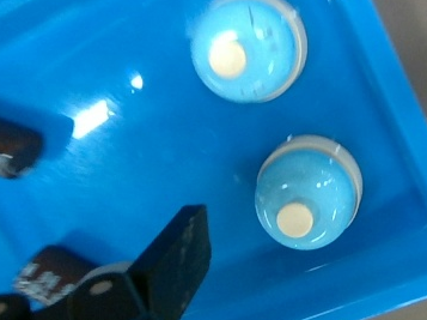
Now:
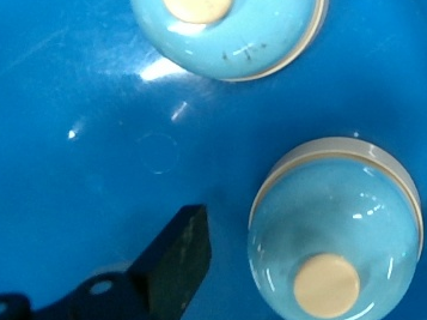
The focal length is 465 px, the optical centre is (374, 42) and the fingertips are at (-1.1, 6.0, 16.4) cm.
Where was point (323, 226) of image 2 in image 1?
[295, 188]
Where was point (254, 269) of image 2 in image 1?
[258, 210]
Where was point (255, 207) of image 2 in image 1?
[260, 174]
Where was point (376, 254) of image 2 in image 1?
[325, 205]
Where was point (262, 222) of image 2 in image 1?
[263, 184]
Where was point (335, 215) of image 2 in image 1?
[303, 182]
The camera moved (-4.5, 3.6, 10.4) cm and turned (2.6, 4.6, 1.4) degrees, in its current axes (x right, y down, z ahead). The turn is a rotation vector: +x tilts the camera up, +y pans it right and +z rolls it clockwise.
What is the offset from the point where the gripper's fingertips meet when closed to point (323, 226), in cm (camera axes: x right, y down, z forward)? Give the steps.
In image 1: (295, 188)
Lens distortion: small
With the camera's turn undone = (295, 188) rotated by (-2.6, -4.6, -1.4) degrees = (258, 217)
Shift in x = 258 - 323 = -65 px
Pixels from centre = 258 - 374 = -116 px
Depth = (focal length * move right - pixels from centre * move ahead) / shift = (465 * (-4.5) - (-116) * 10.4) / (-65) = (-2092.5 - (-1206.4)) / (-65) = -886.1 / (-65) = 13.6 cm
Right of the camera = (x - centre x) * depth / focal length = (323 - 374) * 13.6 / 465 = -1.5 cm
Down from the camera = (y - centre y) * depth / focal length = (226 - 42) * 13.6 / 465 = 5.4 cm
Offset = (right, down, depth) - fingertips = (-1.5, 5.4, 13.6) - (-1.1, 6.0, 16.4) = (-0.4, -0.6, -2.8) cm
If I closed now, would that point be between the fingertips? maybe
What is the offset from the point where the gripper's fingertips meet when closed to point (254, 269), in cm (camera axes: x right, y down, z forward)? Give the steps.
In image 1: (258, 210)
Lens distortion: small
With the camera's turn undone = (258, 210) rotated by (-2.6, -4.6, -1.4) degrees = (220, 242)
Shift in x = 220 - 254 = -34 px
Pixels from centre = 220 - 374 = -154 px
Depth = (focal length * move right - pixels from centre * move ahead) / shift = (465 * (-4.5) - (-154) * 10.4) / (-34) = (-2092.5 - (-1601.6)) / (-34) = -490.9 / (-34) = 14.4 cm
Right of the camera = (x - centre x) * depth / focal length = (254 - 374) * 14.4 / 465 = -3.7 cm
Down from the camera = (y - centre y) * depth / focal length = (269 - 42) * 14.4 / 465 = 7.0 cm
Offset = (right, down, depth) - fingertips = (-3.7, 7.0, 14.4) - (-1.1, 6.0, 16.4) = (-2.6, 1.0, -2.0) cm
If I closed now, would that point be between the fingertips? maybe
